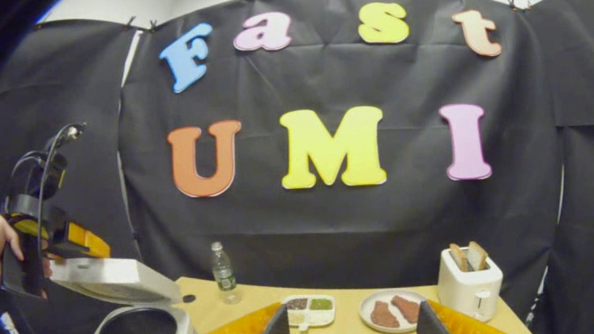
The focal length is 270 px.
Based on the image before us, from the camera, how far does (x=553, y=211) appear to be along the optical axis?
664mm

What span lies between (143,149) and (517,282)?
1661 mm

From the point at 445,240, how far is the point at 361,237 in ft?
1.005

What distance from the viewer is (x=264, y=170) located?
92.1cm

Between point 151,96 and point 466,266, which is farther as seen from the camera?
point 151,96

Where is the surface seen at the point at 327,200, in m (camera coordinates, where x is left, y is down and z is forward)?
(-0.103, 0.128, 0.871)

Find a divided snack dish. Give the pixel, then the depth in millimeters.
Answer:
(309, 307), 646 millimeters

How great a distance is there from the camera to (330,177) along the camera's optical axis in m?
0.878

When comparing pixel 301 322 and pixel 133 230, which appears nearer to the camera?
pixel 301 322

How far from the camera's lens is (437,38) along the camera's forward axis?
838 millimetres

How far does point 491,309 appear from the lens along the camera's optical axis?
0.393m

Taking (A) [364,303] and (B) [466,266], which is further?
(A) [364,303]

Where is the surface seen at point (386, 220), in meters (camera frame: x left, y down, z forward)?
(-0.298, 0.201, 0.815)

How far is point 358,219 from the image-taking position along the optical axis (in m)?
0.839

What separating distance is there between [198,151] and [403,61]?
859 millimetres

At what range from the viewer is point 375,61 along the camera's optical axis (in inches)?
34.67

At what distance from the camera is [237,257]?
36.24 inches

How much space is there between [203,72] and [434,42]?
92.9 centimetres

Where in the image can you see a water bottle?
(224, 272)

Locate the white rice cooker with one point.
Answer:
[130,330]
